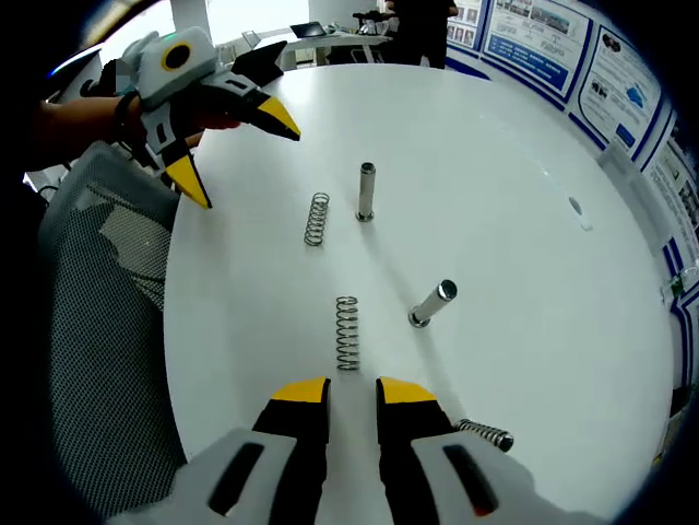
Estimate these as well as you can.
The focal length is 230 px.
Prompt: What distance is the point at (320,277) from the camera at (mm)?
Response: Around 181 mm.

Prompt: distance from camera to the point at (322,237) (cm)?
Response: I'd estimate 20 cm.

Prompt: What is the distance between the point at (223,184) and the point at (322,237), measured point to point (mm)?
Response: Straight line: 156 mm.

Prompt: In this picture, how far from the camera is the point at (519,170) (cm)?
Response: The camera is 27 cm from the point at (519,170).

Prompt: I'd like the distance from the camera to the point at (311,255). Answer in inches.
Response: The point at (311,255) sits about 7 in away.

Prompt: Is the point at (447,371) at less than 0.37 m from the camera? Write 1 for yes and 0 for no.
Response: 1

